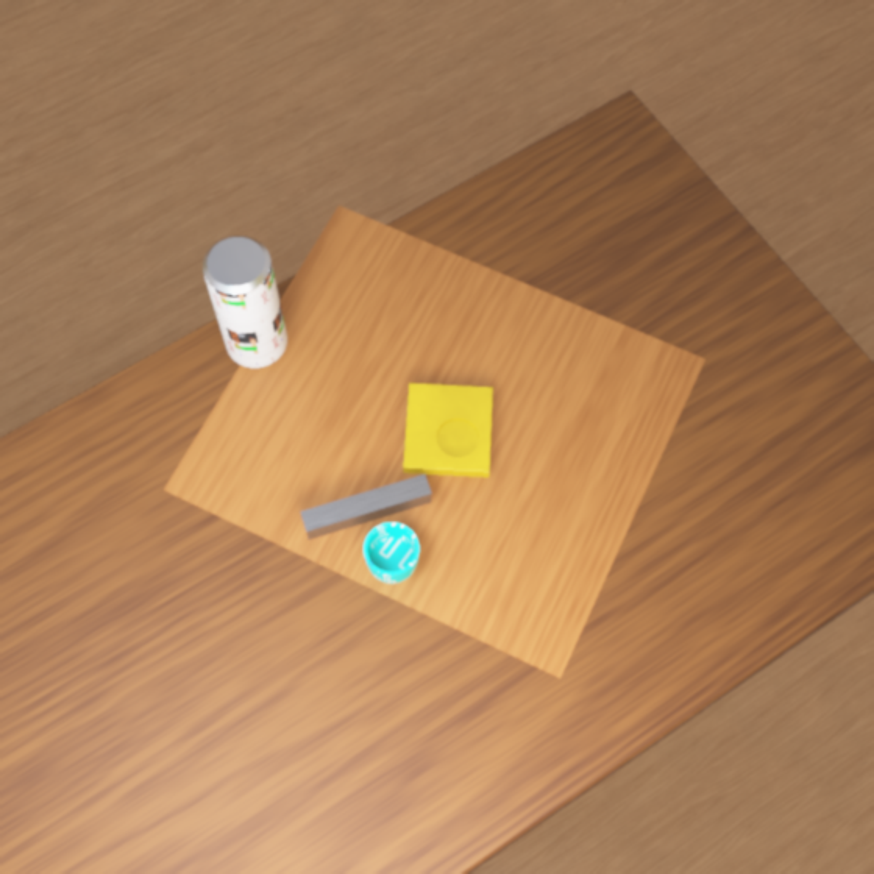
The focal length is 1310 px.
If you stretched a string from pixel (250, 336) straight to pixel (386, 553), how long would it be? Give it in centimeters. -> 20.9
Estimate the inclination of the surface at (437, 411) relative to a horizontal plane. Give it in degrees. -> 0
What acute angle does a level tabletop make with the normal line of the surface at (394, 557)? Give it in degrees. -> 90
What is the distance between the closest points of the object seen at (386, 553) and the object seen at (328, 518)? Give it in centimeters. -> 1.5
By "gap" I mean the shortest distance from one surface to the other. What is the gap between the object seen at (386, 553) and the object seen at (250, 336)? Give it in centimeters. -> 18.3
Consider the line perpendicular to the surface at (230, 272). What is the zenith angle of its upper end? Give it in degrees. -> 0
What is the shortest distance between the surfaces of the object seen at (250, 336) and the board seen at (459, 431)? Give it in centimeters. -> 11.4
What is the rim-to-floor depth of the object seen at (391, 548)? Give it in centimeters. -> 2.4
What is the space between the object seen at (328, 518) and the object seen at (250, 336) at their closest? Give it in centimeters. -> 14.4
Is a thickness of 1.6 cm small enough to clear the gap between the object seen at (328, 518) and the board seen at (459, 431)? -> nope
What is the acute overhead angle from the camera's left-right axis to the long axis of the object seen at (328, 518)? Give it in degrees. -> 18
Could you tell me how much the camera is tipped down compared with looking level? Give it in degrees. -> 66
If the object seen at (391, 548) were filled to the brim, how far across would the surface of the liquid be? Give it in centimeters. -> 3.9
